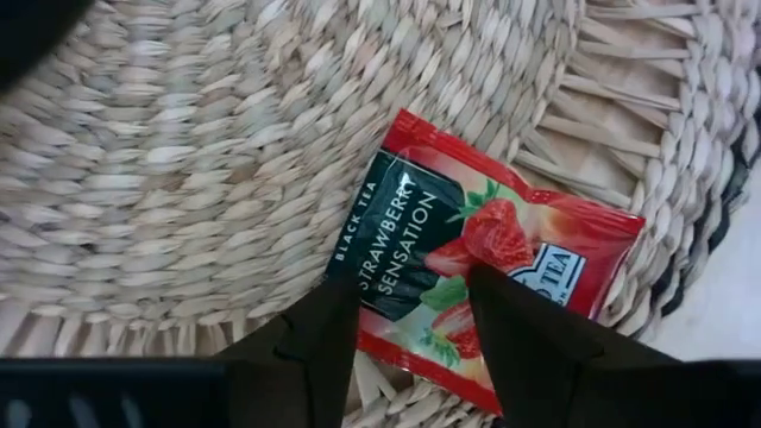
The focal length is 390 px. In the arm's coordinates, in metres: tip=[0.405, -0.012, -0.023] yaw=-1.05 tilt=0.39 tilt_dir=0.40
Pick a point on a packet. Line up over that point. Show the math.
Packet: pixel (447, 212)
Going straight down, the gripper lands at: (418, 284)
Offset right in the picture ≈ 0.007 m
Offset up in the picture ≈ 0.020 m
Picture right, in the arm's axes = (cos(yaw), sin(yaw)) = (cos(-1.05), sin(-1.05)) = (0.498, -0.867)
Picture up, in the arm's axes = (-sin(yaw), cos(yaw)) = (0.867, 0.498)
Move = offset right · picture right + offset up · picture up = 0.007 · (0.498, -0.867) + 0.020 · (0.867, 0.498) = (0.021, 0.004) m
Target = tip + move = (0.405, -0.012) + (0.021, 0.004) = (0.426, -0.008) m
Length of the move = √(0.021² + 0.004²) = 0.021 m
Lined up before moving (within 0.02 m)? 0.021 ≥ 0.02, so no
